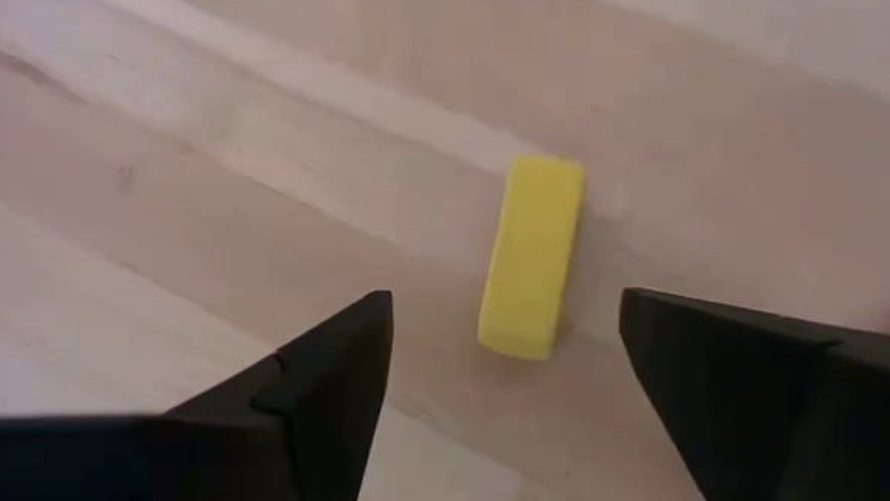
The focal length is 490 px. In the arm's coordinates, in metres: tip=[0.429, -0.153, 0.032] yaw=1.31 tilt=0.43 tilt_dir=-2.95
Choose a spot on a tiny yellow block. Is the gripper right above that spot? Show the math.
Tiny yellow block: at (531, 255)
Where the gripper would land: (525, 295)
Offset right in the image ≈ 0.002 m
Offset up in the image ≈ 0.012 m
Image right, in the arm's axes = (cos(yaw), sin(yaw)) = (cos(1.31), sin(1.31)) = (0.258, 0.966)
Image up, in the arm's axes = (-sin(yaw), cos(yaw)) = (-0.966, 0.258)
Move = offset right * image right + offset up * image up = 0.002 * (0.258, 0.966) + 0.012 * (-0.966, 0.258) = (-0.011, 0.005) m
Target = tip + move = (0.429, -0.153) + (-0.011, 0.005) = (0.418, -0.148) m
Length of the move = sqrt((-0.011)^2 + 0.005^2) = 0.012 m
Lined up (within 0.02 m)? 0.012 < 0.02, so yes
